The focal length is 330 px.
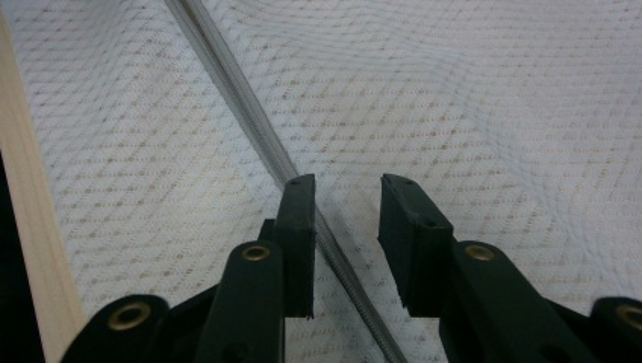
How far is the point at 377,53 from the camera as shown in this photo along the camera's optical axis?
0.508 feet

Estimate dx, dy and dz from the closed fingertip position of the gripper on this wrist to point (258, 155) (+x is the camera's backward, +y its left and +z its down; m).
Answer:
(-0.009, 0.032, -0.018)

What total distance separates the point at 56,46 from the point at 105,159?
0.071m

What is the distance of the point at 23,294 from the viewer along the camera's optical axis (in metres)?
0.114

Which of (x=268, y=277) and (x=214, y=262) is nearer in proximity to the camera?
(x=268, y=277)

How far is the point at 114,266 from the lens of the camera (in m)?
0.114

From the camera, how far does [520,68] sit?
15.3 centimetres

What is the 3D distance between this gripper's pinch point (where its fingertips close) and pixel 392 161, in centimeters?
2.8

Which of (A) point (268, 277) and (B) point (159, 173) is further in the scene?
(B) point (159, 173)

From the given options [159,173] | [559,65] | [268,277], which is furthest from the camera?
[559,65]

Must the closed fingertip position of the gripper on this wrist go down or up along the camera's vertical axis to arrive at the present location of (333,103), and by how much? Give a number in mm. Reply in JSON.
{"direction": "up", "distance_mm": 42}

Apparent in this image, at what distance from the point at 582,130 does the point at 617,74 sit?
3.6cm

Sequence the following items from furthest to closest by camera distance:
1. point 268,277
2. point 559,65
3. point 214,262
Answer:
point 559,65
point 214,262
point 268,277

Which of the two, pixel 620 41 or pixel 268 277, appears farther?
pixel 620 41

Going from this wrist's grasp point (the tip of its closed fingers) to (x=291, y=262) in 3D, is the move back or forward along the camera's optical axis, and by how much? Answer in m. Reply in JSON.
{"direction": "back", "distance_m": 0.039}

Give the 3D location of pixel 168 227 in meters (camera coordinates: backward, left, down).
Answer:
(-0.112, 0.051, 0.015)

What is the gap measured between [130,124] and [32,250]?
0.191 feet

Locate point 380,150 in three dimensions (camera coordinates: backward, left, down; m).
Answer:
(-0.128, -0.024, -0.012)

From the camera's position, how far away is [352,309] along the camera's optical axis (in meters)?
0.095

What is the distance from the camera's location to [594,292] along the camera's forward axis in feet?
0.343

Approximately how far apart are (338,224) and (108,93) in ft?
0.381

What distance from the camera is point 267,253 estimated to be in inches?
2.76

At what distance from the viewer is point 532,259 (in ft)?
0.398

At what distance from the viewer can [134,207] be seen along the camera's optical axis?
0.387 feet

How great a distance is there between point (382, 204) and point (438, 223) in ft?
0.075

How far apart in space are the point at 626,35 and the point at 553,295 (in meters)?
0.135

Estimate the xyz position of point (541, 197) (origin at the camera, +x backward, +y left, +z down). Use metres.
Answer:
(-0.130, -0.088, 0.006)
